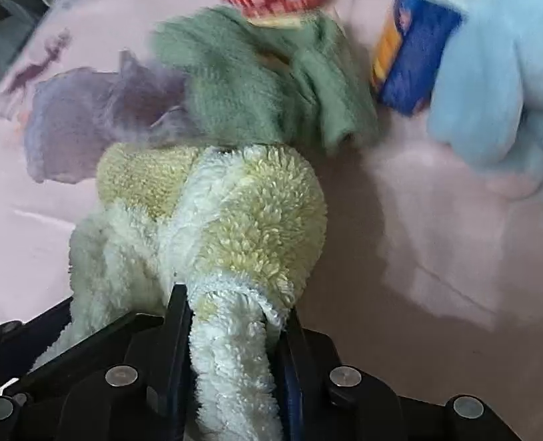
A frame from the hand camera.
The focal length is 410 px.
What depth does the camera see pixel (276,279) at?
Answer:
10.2 centimeters.
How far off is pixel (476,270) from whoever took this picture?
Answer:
14.2 centimeters.
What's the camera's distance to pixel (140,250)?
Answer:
13.0 centimeters.
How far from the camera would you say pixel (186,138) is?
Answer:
13.3 centimeters.
